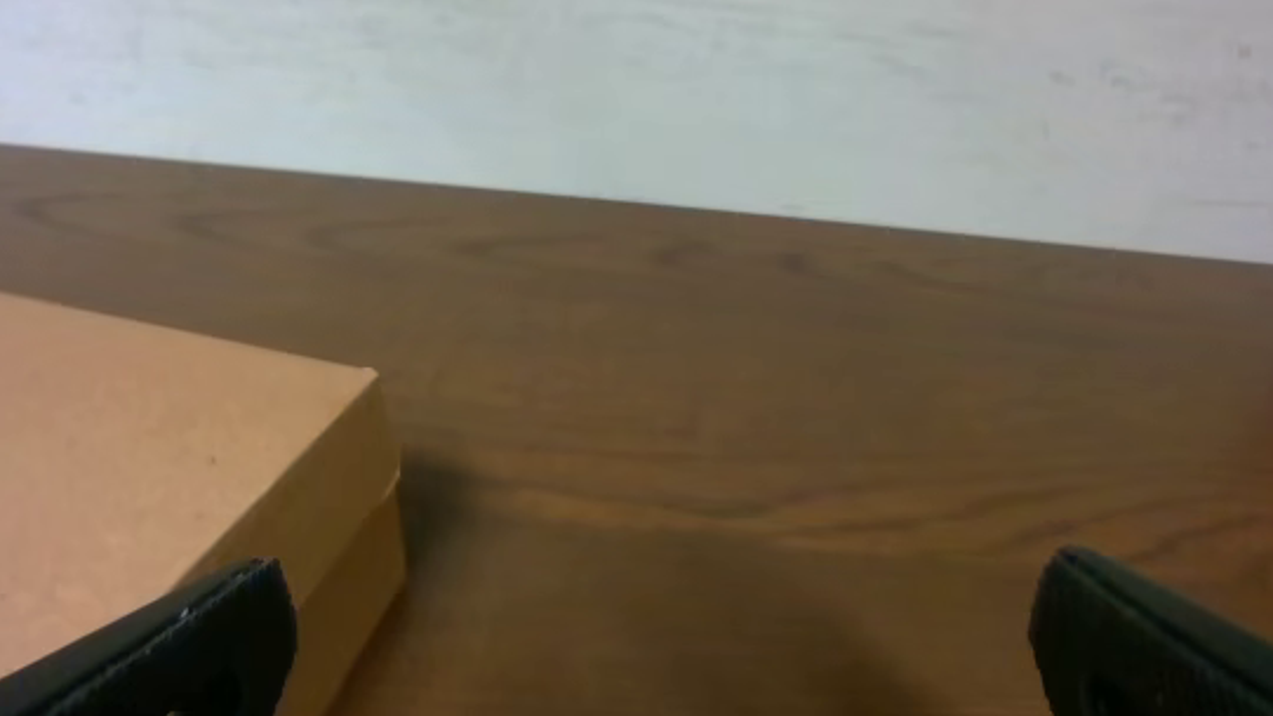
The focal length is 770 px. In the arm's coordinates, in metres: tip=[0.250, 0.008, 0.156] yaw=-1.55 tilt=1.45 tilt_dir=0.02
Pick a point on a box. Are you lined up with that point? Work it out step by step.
Box: at (137, 453)
Going straight down, the gripper lands: below the image
Offset right in the image ≈ -0.133 m
Offset up in the image ≈ 0.089 m
Image right, in the arm's axes = (cos(yaw), sin(yaw)) = (cos(-1.55), sin(-1.55)) = (0.021, -1.000)
Image up, in the arm's axes = (-sin(yaw), cos(yaw)) = (1.000, 0.021)
Move = offset right × image right + offset up × image up = -0.133 × (0.021, -1.000) + 0.089 × (1.000, 0.021) = (0.086, 0.135) m
Target = tip + move = (0.250, 0.008) + (0.086, 0.135) = (0.336, 0.143) m
Distance to move = √(0.086² + 0.135²) = 0.160 m
Lined up (within 0.02 m)? 0.160 ≥ 0.02, so no
